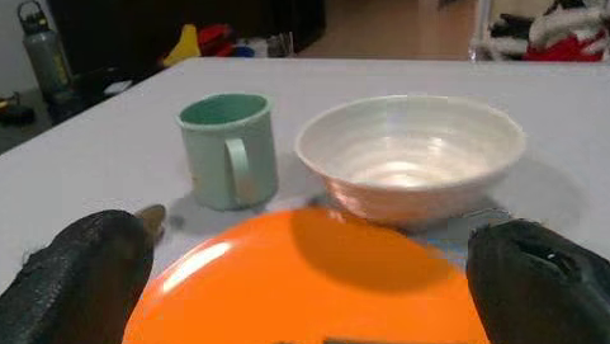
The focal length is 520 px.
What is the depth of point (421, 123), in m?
0.436
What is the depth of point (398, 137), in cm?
43.8
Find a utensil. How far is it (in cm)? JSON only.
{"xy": [401, 160], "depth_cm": 43.3}
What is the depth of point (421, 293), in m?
0.316
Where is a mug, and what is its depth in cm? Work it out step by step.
Pixel: (223, 127)
Opposite edges: (188, 155), (273, 147)
Apparent size = √((273 − 188)² + (155 − 147)²) = 85 px
Physical size ≈ 7.0 cm
Depth = focal length × physical size / apparent size = 520 × 7.0 / 85 = 42.8 cm
